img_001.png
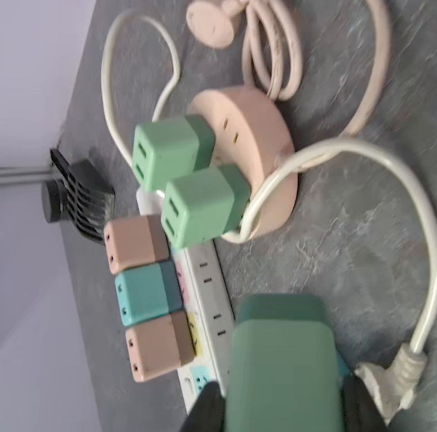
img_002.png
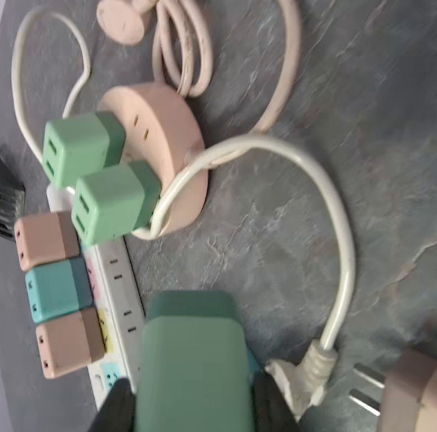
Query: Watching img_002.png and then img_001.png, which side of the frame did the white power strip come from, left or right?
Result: left
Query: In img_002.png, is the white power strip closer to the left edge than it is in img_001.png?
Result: yes
